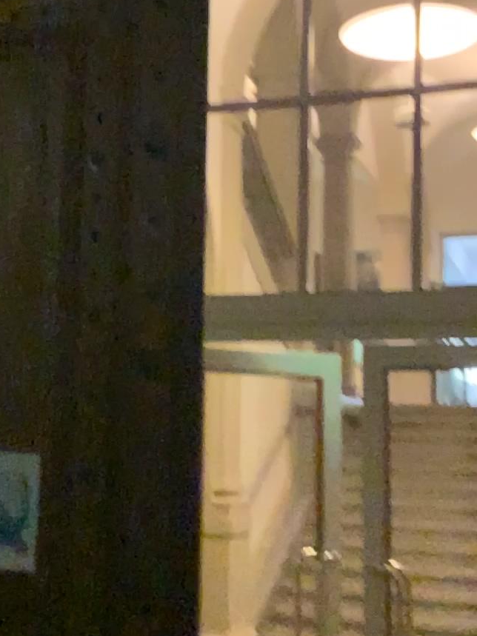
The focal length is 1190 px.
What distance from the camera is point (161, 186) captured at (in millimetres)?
3030

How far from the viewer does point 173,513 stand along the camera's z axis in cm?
292

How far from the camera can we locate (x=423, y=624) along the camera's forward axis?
502 centimetres

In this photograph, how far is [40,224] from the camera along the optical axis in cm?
313

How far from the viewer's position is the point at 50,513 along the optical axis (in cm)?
302

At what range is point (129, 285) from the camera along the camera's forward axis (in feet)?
9.91

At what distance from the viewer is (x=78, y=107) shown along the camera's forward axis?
313 centimetres

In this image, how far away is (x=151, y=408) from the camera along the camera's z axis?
2.96m
